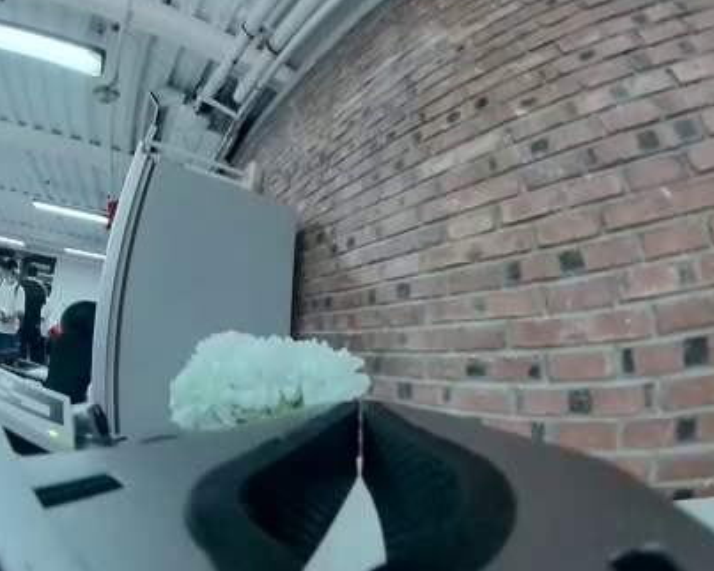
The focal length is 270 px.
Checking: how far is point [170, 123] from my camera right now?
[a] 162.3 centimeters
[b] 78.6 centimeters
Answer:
a
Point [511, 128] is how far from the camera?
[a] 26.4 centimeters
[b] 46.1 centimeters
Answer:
b
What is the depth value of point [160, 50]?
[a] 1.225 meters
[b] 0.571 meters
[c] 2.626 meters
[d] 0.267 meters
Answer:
a
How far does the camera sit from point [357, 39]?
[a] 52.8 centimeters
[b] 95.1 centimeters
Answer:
b
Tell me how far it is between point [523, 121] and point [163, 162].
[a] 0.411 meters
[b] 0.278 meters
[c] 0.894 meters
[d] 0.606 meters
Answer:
c
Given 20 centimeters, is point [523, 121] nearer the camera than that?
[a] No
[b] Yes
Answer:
a
